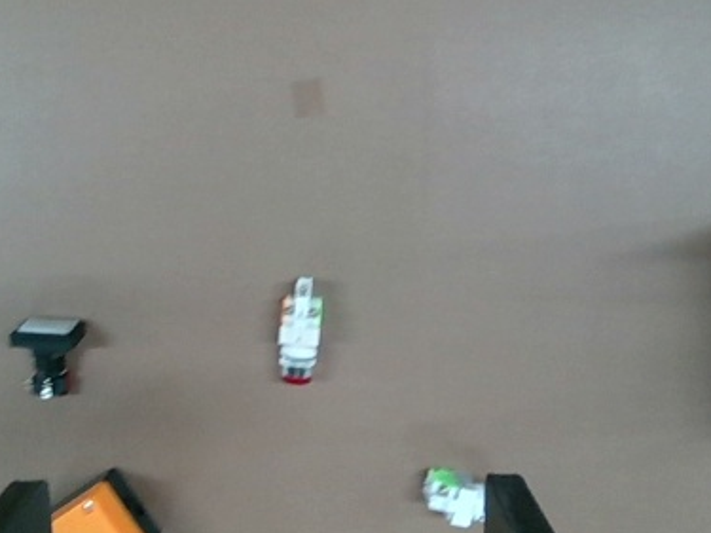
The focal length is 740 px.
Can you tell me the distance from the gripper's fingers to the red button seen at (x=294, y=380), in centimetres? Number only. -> 41.9
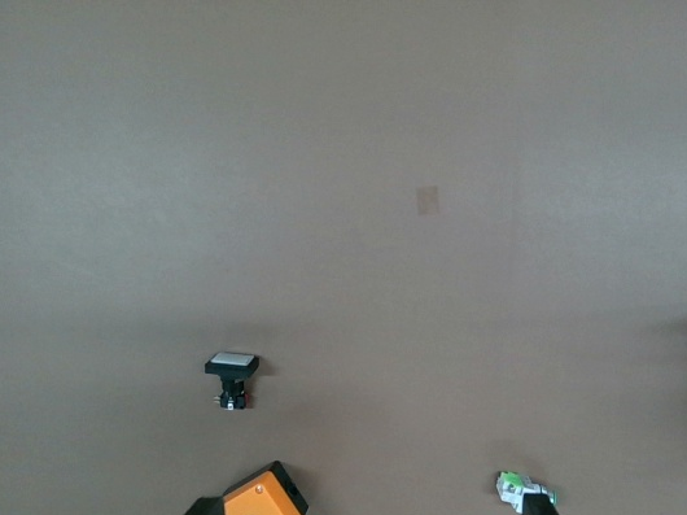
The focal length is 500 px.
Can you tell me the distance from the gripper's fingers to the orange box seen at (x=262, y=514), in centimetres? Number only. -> 42.1
